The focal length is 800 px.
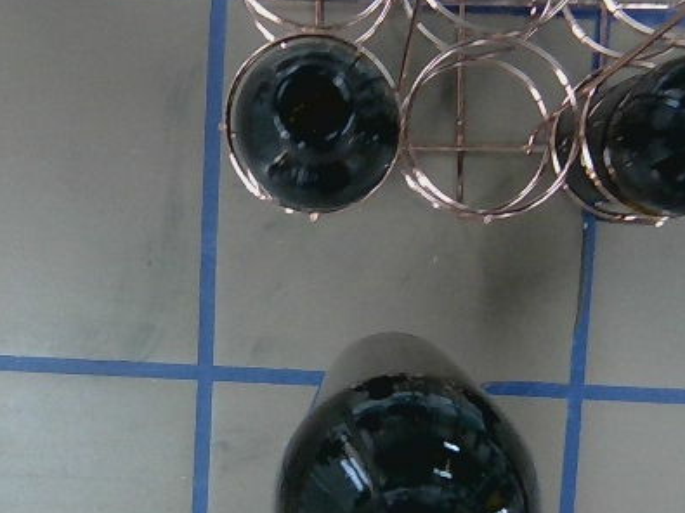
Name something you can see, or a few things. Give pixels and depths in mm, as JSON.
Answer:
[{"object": "basket", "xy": [496, 155], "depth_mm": 503}, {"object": "held bottle", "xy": [410, 449], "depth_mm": 195}]

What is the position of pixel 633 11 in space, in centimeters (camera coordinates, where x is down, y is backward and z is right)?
(-15.2, -50.0, 18.0)

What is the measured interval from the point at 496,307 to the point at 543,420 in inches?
3.16

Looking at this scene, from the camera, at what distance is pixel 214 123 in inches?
19.82

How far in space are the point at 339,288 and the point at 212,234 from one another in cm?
8.6

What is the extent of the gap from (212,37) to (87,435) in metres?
0.262

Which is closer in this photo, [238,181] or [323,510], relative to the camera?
[323,510]

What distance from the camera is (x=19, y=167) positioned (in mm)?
504

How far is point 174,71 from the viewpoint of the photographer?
1.648 feet

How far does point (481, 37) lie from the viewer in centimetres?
50.0

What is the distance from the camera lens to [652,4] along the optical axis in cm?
49.9

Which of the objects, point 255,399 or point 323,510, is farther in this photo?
point 255,399

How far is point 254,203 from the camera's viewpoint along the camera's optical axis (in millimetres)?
505

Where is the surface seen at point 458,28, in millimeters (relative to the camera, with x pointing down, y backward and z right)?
(-140, -500, 72)

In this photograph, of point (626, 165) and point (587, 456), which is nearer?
point (626, 165)

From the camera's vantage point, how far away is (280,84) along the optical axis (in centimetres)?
25.0

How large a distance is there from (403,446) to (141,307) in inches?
13.48

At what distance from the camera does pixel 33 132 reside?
0.503 meters
